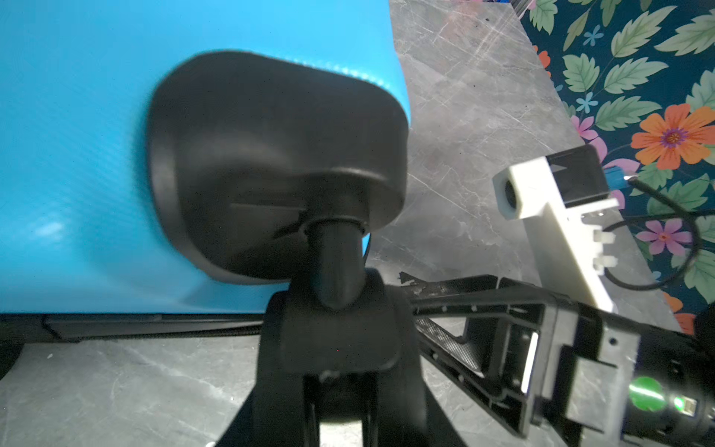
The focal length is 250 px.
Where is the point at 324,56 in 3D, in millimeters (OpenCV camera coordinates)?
(-6, -39, 62)

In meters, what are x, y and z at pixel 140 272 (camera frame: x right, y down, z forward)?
(-0.058, 0.013, 0.070)

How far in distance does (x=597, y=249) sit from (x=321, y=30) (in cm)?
17.3

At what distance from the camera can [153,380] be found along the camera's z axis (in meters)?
0.221

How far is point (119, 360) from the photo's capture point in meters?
0.219

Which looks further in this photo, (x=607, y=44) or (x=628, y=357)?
(x=607, y=44)

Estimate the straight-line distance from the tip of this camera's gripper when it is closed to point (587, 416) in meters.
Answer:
0.108

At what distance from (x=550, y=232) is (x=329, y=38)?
151mm

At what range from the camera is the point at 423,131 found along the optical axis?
0.367 metres

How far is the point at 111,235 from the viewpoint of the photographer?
6.1 cm

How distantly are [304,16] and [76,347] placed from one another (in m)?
0.309

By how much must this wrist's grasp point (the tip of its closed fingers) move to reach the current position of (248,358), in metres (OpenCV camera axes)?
(-0.094, 0.070, 0.147)

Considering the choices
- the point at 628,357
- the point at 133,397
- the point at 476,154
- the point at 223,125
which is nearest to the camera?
the point at 223,125

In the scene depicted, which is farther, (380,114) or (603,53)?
(603,53)

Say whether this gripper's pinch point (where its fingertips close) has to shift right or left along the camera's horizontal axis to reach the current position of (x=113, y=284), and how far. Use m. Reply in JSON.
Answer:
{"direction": "left", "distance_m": 0.064}

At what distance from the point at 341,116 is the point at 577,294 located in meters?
0.157

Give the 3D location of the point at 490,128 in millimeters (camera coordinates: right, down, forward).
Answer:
(233, -146, 402)

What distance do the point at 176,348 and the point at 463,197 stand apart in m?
0.369

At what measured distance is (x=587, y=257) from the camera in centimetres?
13.1

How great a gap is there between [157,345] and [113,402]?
4.8cm

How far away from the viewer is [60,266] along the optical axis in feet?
0.197

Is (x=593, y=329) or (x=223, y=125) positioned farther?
(x=593, y=329)

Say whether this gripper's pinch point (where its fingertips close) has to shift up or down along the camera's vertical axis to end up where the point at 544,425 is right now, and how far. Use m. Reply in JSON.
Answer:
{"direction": "down", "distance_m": 0.037}

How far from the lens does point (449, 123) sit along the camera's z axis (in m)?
0.383

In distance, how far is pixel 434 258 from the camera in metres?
0.311

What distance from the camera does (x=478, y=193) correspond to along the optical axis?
1.166 ft

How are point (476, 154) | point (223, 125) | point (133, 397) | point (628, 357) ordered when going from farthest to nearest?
1. point (476, 154)
2. point (133, 397)
3. point (628, 357)
4. point (223, 125)
